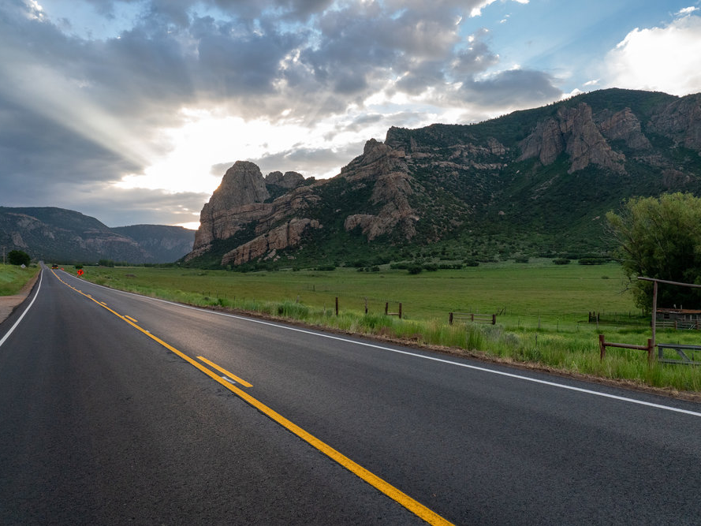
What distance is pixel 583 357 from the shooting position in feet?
30.1

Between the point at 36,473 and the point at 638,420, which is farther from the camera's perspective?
the point at 638,420

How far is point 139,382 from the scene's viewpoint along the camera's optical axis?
7.48 metres

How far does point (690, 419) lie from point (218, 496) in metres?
6.14

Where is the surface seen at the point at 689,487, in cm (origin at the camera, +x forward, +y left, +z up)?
(346, -313, -207)

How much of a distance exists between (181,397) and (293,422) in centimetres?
239

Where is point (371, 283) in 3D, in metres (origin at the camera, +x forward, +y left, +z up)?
(76.77, -4.31, -4.15)

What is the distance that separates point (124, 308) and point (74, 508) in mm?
23363

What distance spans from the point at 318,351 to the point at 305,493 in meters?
7.08

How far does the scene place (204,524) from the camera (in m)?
3.09

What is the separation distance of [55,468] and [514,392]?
6365 mm

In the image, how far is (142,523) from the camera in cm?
314

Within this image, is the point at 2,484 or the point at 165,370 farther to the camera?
the point at 165,370

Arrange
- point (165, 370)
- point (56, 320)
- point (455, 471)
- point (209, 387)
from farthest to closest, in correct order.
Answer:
point (56, 320), point (165, 370), point (209, 387), point (455, 471)

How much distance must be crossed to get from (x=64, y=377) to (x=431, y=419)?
7337 mm

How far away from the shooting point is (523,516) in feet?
10.0

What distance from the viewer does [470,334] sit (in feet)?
38.6

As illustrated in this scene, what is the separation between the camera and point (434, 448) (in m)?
4.33

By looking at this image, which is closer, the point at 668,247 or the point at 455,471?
the point at 455,471

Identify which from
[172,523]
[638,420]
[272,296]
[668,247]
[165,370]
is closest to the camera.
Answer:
[172,523]

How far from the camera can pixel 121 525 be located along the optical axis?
313 cm

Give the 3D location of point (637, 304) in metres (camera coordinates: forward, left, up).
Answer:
(34.66, -26.40, -3.80)

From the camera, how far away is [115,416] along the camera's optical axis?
18.4 ft
